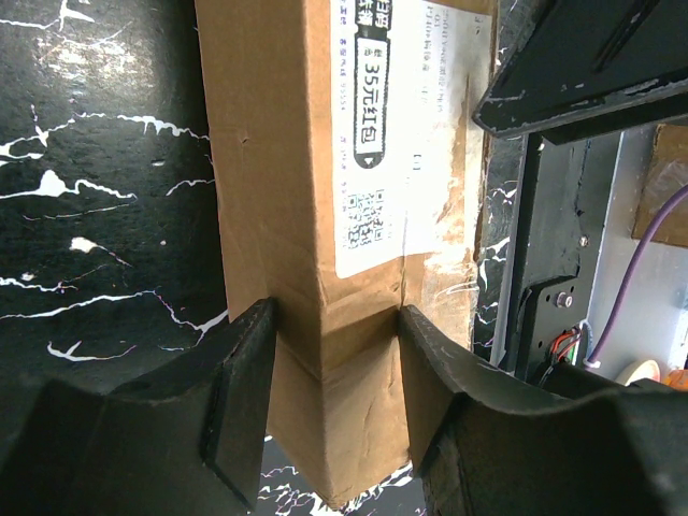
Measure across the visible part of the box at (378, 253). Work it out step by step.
Physical size ≈ 9.3 cm
Edge pixels: (224, 253), (473, 253)
Size in pixels = 473 − 224 = 249 px
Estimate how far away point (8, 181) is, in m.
0.12
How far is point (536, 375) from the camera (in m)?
0.35
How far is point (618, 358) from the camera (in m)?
0.48
